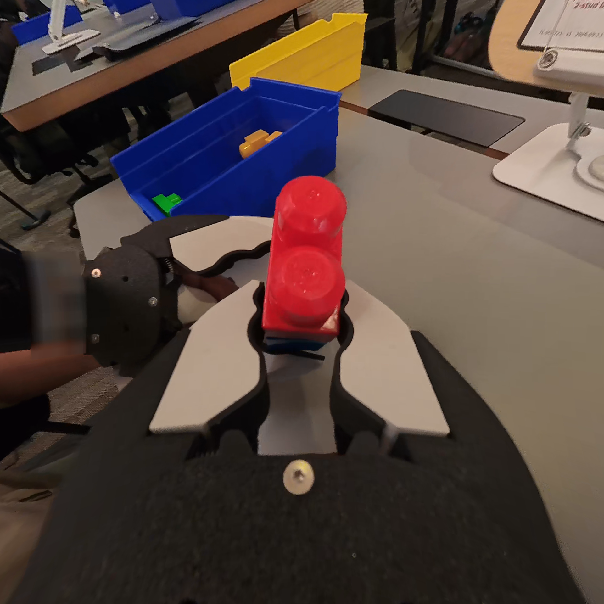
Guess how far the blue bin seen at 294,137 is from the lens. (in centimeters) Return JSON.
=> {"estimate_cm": 32.9}
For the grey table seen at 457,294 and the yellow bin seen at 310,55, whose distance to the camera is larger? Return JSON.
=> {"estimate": "yellow bin"}
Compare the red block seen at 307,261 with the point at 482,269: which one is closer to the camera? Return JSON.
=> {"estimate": "red block seen at 307,261"}
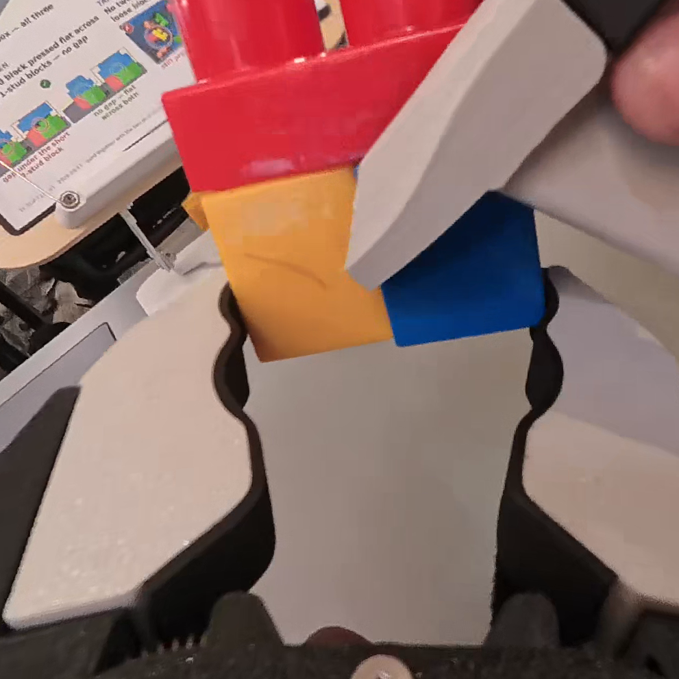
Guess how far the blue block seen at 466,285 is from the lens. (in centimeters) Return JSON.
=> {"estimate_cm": 10.6}
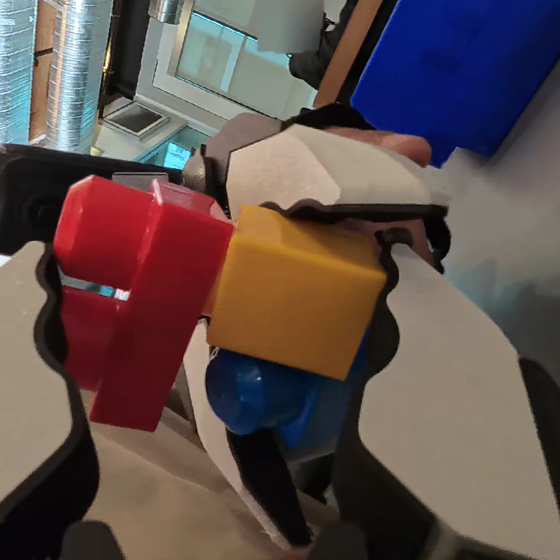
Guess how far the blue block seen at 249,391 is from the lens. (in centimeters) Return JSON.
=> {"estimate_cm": 12.8}
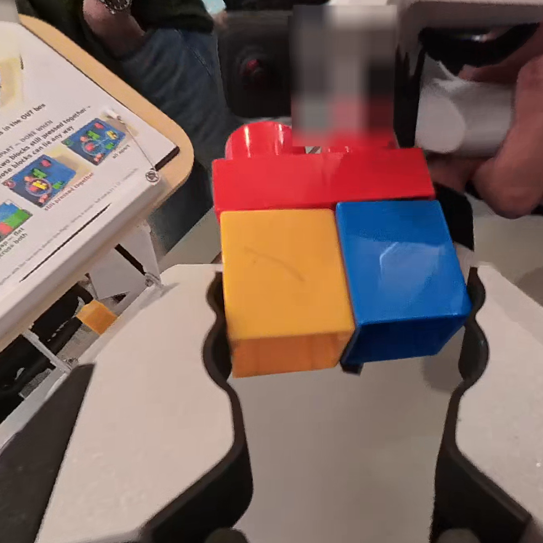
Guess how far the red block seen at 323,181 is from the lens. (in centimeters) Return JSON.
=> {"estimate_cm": 12.6}
